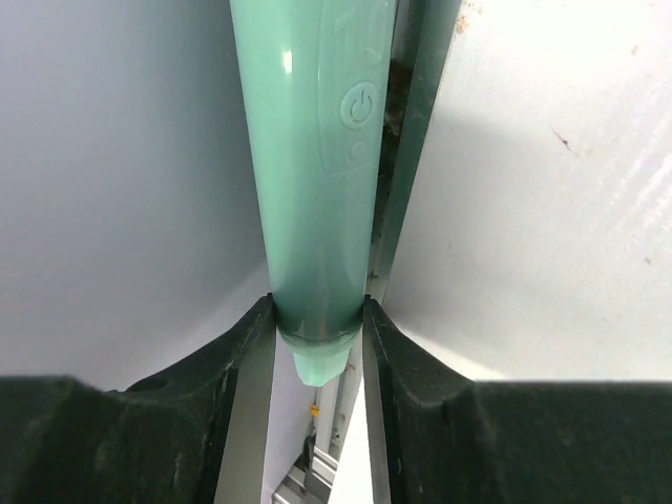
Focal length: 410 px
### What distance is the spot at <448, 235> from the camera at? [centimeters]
~11.7 cm

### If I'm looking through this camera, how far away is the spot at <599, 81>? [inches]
~3.1 in

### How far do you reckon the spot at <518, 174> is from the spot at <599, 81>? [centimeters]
~2.5 cm

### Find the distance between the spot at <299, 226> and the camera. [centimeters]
~10.9 cm

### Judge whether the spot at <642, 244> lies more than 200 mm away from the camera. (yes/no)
No

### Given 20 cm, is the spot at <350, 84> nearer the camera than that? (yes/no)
Yes

